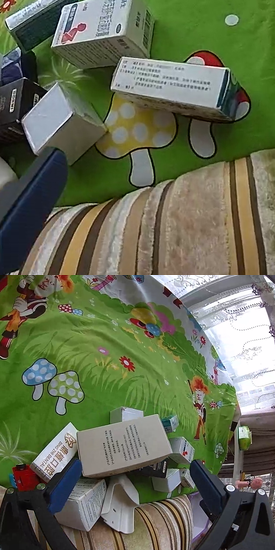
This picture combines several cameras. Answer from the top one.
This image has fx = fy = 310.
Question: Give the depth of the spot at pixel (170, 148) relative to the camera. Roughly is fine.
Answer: 20 cm

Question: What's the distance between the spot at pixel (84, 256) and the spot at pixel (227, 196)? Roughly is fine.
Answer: 8 cm

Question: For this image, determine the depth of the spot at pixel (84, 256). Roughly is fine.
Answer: 15 cm

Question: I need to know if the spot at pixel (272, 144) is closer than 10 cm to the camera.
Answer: no

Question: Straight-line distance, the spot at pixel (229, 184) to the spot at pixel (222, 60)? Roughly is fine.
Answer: 9 cm

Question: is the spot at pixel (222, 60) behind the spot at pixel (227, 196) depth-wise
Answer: yes

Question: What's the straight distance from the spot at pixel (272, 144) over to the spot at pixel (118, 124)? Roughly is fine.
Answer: 11 cm

